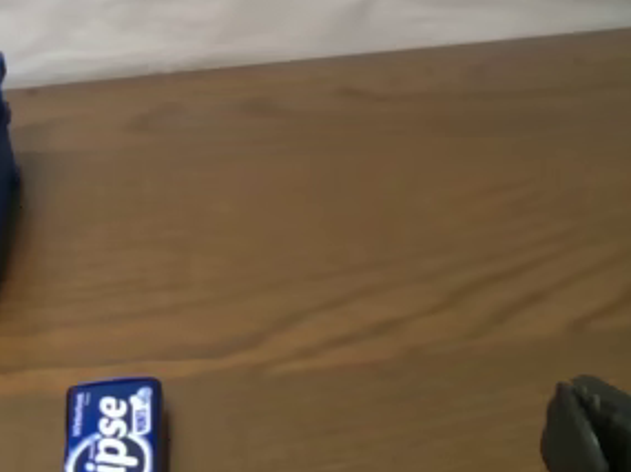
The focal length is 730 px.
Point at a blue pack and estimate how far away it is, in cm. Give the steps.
Location: (114, 466)
Edges: (65, 462), (162, 462)
Apparent size = 162 - 65 = 97 px
True size ~ 3.5 cm
Distance = focal length * true size / apparent size = 730 * 3.5 / 97 = 26.3 cm
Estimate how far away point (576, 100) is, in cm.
54.6
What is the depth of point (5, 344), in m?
0.356
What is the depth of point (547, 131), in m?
0.508
